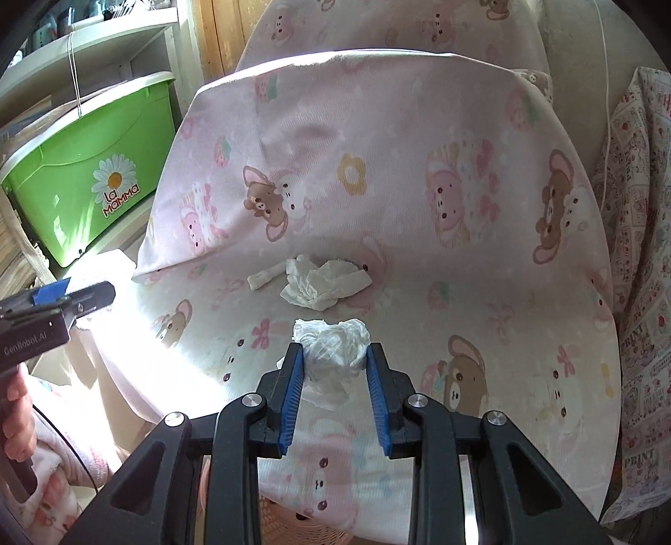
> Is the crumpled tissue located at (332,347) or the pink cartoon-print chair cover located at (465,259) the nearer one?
crumpled tissue
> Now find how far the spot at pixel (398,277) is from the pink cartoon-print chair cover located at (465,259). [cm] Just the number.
6.5
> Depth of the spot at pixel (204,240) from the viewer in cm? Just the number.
26.5
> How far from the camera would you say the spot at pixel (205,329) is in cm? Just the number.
22.2
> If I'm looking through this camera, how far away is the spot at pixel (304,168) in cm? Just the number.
21.0
